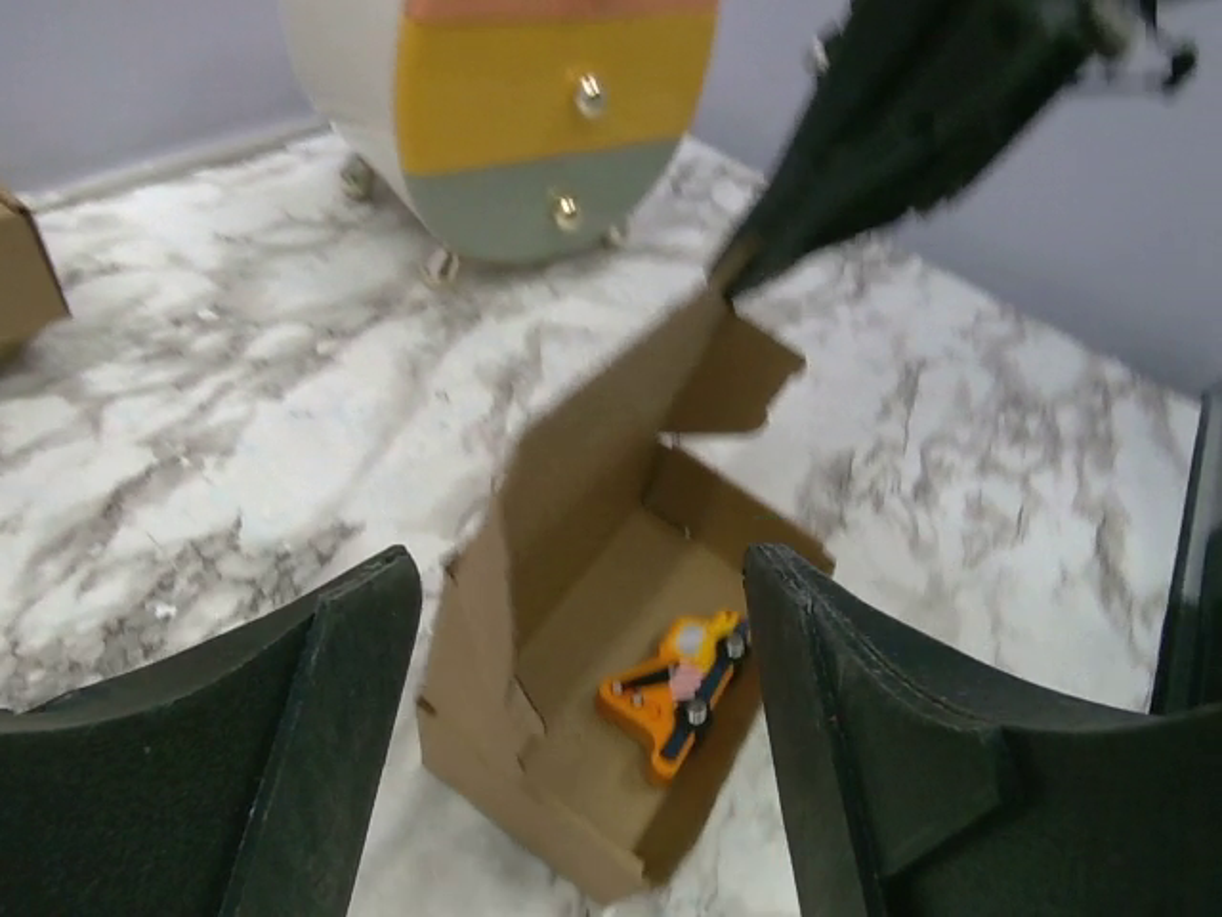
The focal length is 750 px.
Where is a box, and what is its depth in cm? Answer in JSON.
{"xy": [625, 539], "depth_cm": 39.5}
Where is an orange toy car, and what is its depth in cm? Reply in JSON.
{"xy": [663, 698], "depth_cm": 32.2}
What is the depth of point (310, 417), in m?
0.410
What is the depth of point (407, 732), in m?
0.310
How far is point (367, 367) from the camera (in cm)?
44.6
